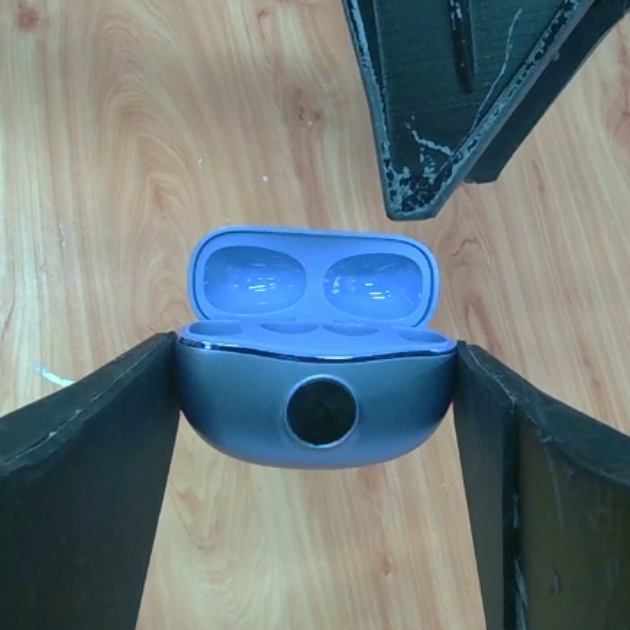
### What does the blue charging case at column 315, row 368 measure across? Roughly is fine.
approximately 0.06 m

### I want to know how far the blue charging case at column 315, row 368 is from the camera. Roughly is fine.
approximately 0.13 m

